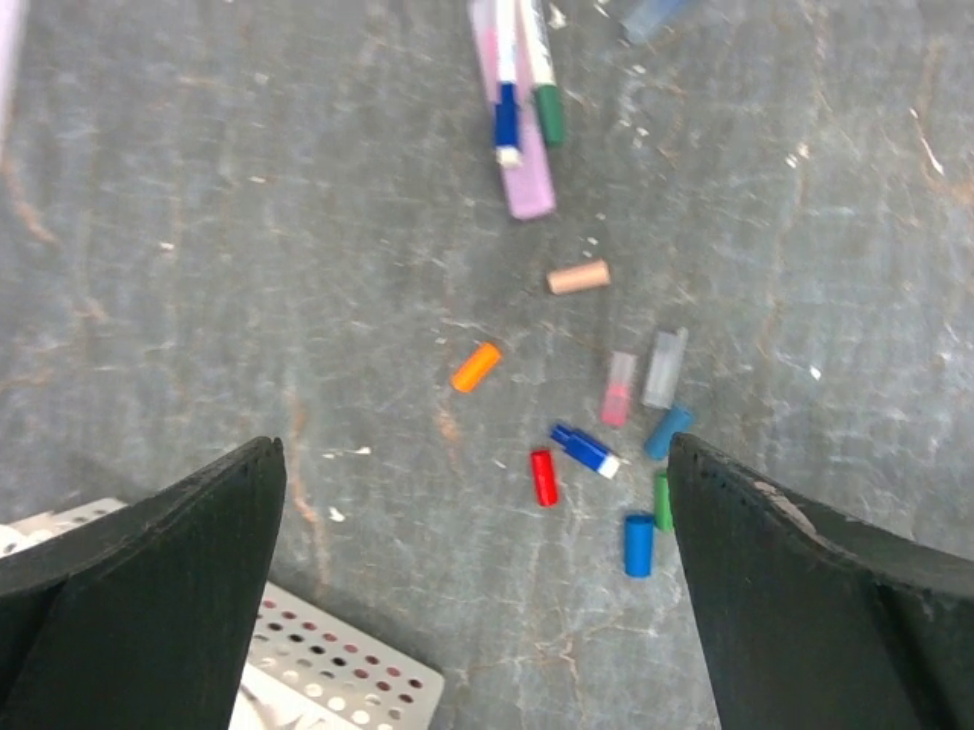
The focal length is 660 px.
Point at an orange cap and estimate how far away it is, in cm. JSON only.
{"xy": [483, 361], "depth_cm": 37.1}
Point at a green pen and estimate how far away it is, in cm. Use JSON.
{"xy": [541, 98], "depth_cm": 34.1}
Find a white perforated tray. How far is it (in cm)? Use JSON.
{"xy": [331, 680], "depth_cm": 36.3}
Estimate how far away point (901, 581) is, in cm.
7.0
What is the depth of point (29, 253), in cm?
45.4
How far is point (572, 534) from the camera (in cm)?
37.6
